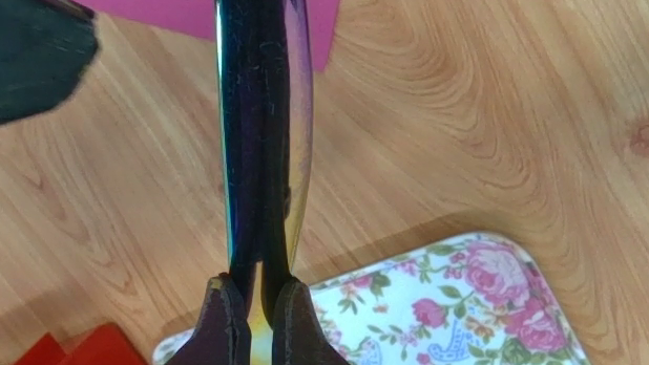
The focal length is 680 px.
[request] Would you say pixel (435, 255) lies more than 24 inches from where the camera is?
[reply] Nope.
[request] How far does the camera sit from pixel (6, 41)?
[reply] About 3.0 inches.
[request] Let me check the distance from pixel (435, 255) to pixel (141, 153).
[reply] About 5.8 inches.
